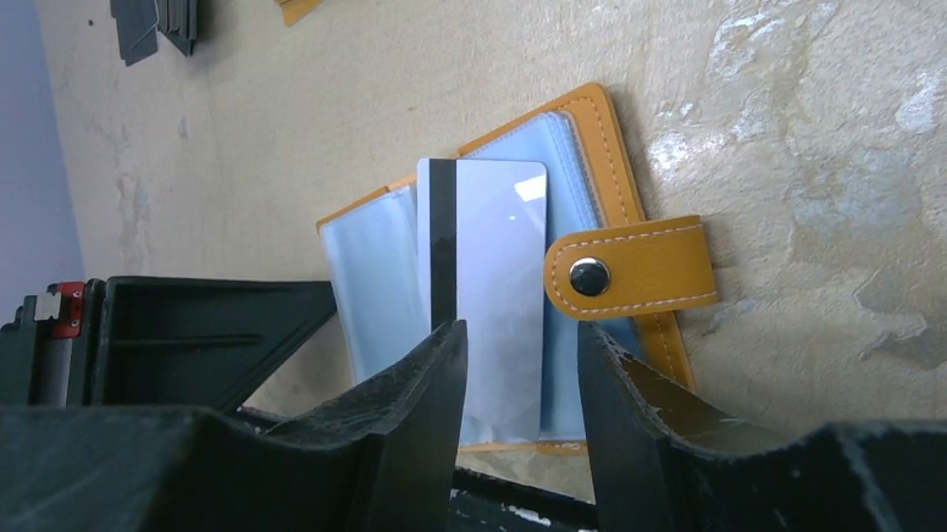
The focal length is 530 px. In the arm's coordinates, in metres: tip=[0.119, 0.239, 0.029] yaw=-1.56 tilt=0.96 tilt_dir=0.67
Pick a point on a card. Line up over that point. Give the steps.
Card: at (480, 195)
Going straight down, the gripper lands at: (546, 331)
Error right in the image ≈ -0.020 m
Error up in the image ≈ 0.040 m
Image right, in the arm's axes = (cos(yaw), sin(yaw)) = (cos(-1.56), sin(-1.56)) = (0.011, -1.000)
Image up, in the arm's axes = (-sin(yaw), cos(yaw)) = (1.000, 0.011)
Move = error right × image right + error up × image up = -0.020 × (0.011, -1.000) + 0.040 × (1.000, 0.011) = (0.040, 0.020) m
Goal = tip + move = (0.119, 0.239) + (0.040, 0.020) = (0.159, 0.259) m
Length of the move = √(0.040² + 0.020²) = 0.045 m
Lined up already (within 0.02 m)? 0.045 ≥ 0.02, so no
